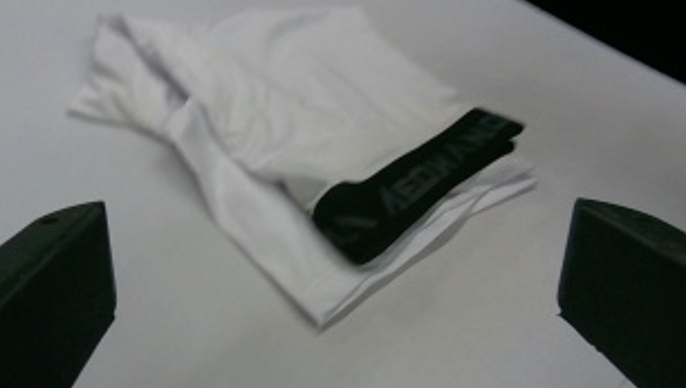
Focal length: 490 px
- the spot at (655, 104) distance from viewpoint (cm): 46.7
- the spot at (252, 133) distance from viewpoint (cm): 29.3
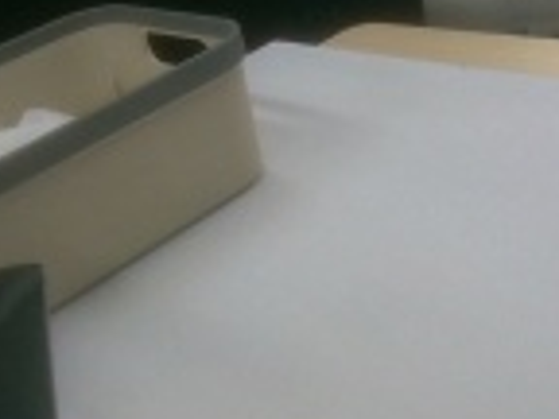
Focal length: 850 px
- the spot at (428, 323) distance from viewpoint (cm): 35.3
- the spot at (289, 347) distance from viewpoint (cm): 36.3
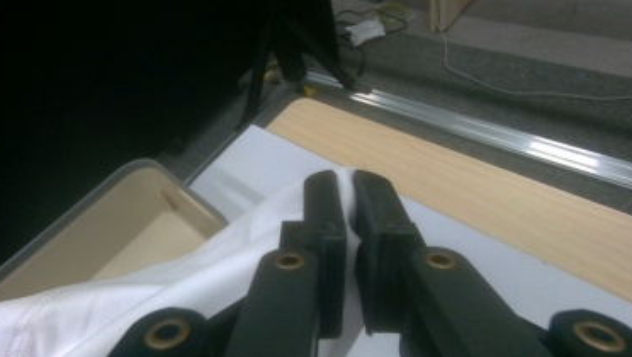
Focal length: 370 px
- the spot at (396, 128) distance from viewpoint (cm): 136.5
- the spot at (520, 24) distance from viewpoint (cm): 157.6
